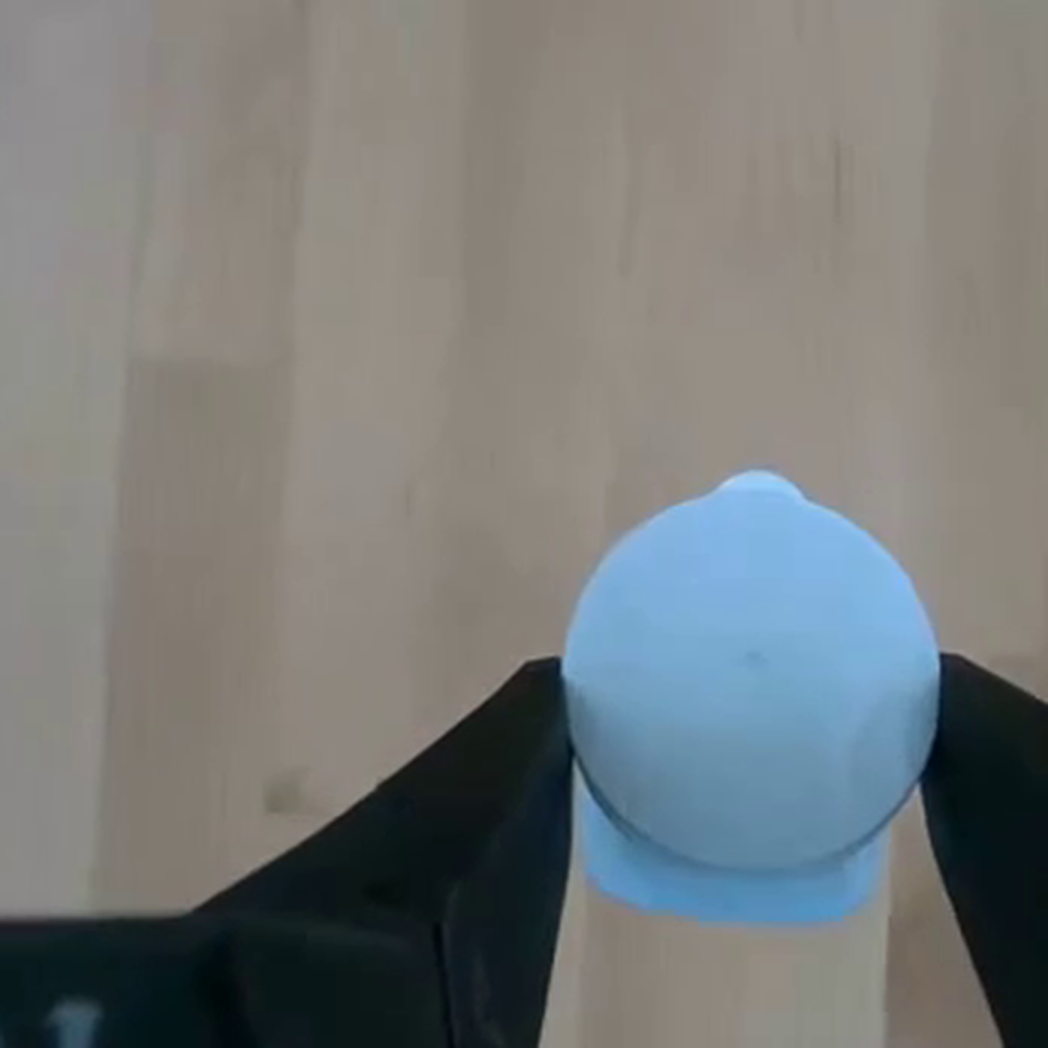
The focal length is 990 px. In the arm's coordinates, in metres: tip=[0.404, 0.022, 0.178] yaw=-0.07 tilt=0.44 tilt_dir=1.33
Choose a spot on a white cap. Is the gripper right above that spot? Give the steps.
White cap: at (754, 648)
Spot straight below the gripper: (741, 709)
Error right in the picture ≈ 0.001 m
Error up in the picture ≈ 0.007 m
Picture right, in the arm's axes = (cos(yaw), sin(yaw)) = (cos(-0.07), sin(-0.07)) = (0.998, -0.070)
Picture up, in the arm's axes = (-sin(yaw), cos(yaw)) = (0.070, 0.998)
Move = error right · picture right + error up · picture up = 0.001 · (0.998, -0.070) + 0.007 · (0.070, 0.998) = (0.001, 0.007) m
Target = tip + move = (0.404, 0.022) + (0.001, 0.007) = (0.405, 0.029) m
Length of the move = √(0.001² + 0.007²) = 0.007 m
Lined up (within 0.02 m)? 0.007 < 0.02, so yes
